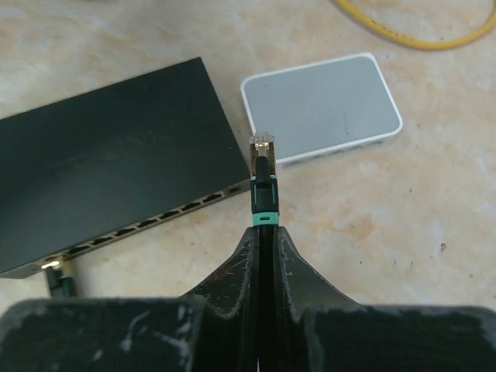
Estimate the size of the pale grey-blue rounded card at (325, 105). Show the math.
True size ≈ 10.4 cm
Endpoints: (250, 124), (389, 90)
Size in pixels = √((389 − 250)² + (124 − 90)²) = 143 px
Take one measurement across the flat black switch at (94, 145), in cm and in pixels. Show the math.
True size ≈ 10.1 cm
Endpoints: (79, 95), (124, 237)
Size in pixels = √((124 − 79)² + (237 − 95)²) = 149 px
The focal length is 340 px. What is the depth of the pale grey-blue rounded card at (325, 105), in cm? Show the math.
Distance = focal length × true size / size in pixels = 340 × 10.4 / 143 = 24.7 cm
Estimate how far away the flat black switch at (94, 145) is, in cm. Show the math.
Distance = focal length × true size / size in pixels = 340 × 10.1 / 149 = 23.0 cm
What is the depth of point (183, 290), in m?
0.213
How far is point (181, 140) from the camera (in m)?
0.218
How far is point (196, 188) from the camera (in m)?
0.208
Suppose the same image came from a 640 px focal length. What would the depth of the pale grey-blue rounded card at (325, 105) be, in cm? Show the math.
Distance = focal length × true size / size in pixels = 640 × 10.4 / 143 = 46.5 cm
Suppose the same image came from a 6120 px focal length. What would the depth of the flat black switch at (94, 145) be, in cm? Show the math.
Distance = focal length × true size / size in pixels = 6120 × 10.1 / 149 = 414.8 cm
